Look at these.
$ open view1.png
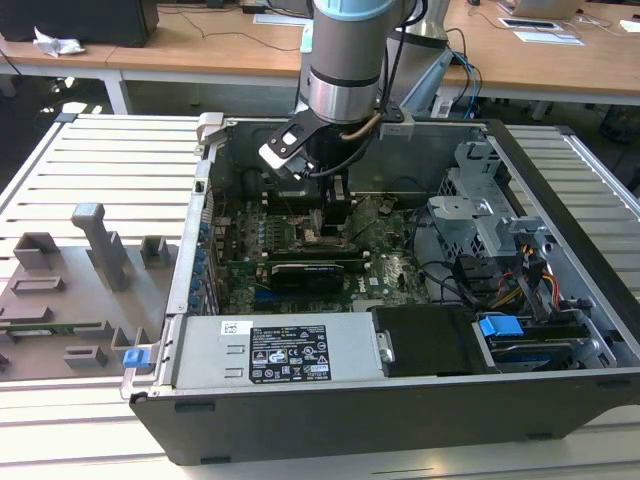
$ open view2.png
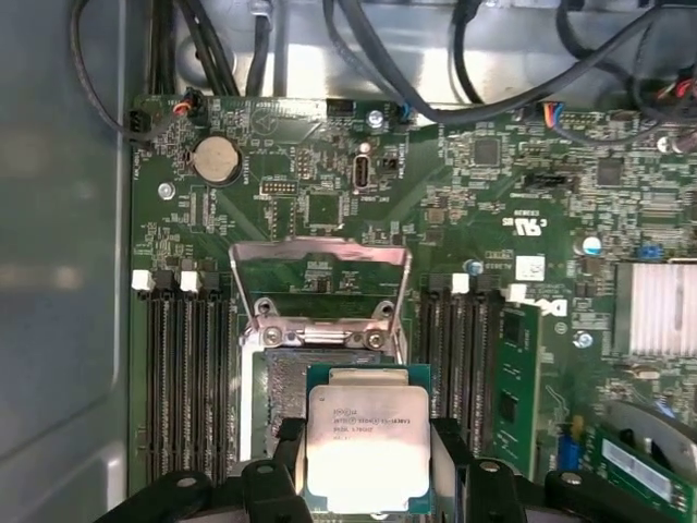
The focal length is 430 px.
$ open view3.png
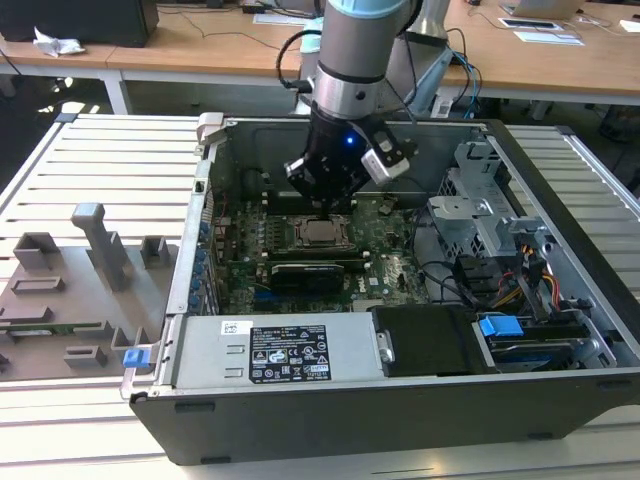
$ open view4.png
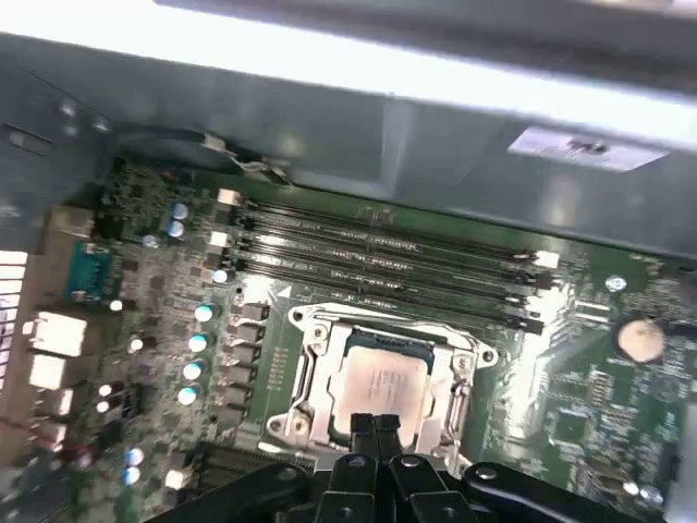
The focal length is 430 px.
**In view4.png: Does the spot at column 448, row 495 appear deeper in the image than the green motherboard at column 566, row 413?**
no

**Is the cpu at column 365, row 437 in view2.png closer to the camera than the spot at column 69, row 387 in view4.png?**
yes

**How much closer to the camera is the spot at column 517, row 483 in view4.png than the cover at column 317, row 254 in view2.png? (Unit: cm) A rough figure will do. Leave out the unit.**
10

